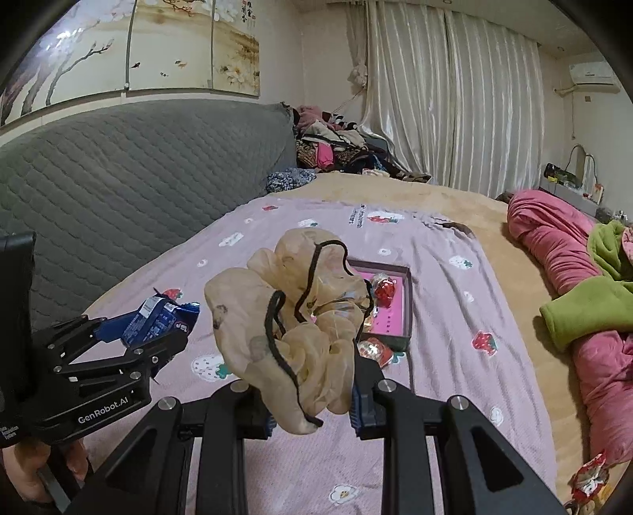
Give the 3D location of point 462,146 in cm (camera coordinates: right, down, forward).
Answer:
(163.0, -142.7, 202.2)

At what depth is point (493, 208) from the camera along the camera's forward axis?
1.104 meters

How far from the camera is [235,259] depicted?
26.06 inches

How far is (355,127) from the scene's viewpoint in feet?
7.150

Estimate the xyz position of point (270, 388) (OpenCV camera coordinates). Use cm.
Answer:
(-1.4, 3.6, 7.1)

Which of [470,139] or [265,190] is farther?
[470,139]

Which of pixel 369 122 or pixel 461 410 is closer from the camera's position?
pixel 461 410

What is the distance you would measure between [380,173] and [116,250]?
1.861m

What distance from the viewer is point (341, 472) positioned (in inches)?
8.70

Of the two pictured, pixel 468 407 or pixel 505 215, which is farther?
pixel 505 215

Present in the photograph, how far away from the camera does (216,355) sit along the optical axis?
15.35 inches

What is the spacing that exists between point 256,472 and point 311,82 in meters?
3.152

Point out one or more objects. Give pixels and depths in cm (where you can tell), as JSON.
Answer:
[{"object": "beige scrunchie", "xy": [293, 317], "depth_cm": 9.5}, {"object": "red wrapper", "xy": [590, 479]}]

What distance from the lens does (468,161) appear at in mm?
2094

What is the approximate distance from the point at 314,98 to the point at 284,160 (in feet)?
4.714

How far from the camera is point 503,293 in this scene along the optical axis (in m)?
0.491

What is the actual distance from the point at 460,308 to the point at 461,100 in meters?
2.645

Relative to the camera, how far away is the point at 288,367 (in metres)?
0.074
